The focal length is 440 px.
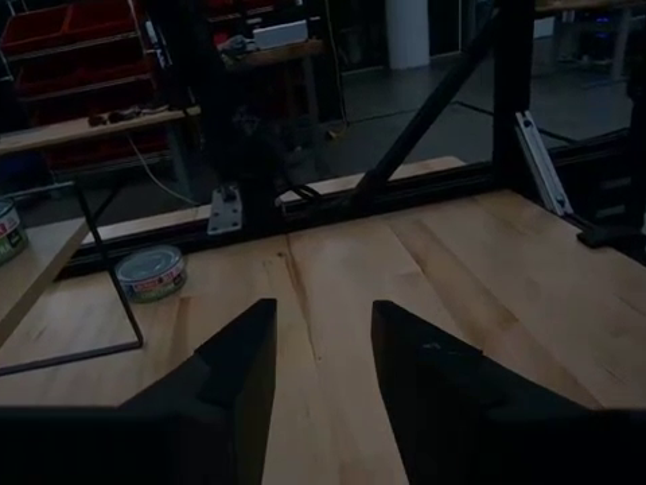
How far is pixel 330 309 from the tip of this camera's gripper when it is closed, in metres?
0.346

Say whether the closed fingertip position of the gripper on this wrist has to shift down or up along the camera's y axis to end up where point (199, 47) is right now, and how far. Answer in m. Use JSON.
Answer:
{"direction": "up", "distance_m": 0.238}

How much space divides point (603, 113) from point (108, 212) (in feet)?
11.686

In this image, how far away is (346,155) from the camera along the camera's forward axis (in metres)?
3.062

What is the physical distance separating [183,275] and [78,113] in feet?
10.778

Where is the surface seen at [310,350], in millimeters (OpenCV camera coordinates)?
(-12, 99, 398)

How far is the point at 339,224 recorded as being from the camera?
2.075 ft

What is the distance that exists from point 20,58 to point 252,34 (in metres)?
2.045

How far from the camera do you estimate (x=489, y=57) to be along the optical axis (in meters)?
0.590

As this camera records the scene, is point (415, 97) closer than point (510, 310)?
No

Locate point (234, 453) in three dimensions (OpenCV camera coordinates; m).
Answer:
(-0.013, 0.030, 0.061)

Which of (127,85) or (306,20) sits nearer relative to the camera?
(306,20)

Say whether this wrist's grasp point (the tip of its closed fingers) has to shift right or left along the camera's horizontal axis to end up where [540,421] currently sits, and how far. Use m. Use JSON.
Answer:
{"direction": "right", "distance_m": 0.022}

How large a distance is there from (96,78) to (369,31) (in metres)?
2.823

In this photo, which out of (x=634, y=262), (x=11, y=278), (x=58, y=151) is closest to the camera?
(x=11, y=278)

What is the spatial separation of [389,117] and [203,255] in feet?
11.423

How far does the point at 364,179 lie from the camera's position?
63.9cm

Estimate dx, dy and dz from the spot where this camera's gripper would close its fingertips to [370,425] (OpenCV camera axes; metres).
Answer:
(0.033, 0.112, 0.208)

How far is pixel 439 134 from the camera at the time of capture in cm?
331.1

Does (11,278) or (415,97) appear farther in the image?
(415,97)

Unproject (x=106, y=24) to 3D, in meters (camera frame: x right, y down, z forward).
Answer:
(-1.594, -1.605, 3.092)

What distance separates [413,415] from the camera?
8.2cm

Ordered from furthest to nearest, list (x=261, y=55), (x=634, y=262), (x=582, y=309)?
(x=261, y=55), (x=634, y=262), (x=582, y=309)

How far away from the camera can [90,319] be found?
1.609ft

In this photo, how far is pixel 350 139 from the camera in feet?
11.116

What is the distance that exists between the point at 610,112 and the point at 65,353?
3726 millimetres

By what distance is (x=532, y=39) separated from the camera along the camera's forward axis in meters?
0.574
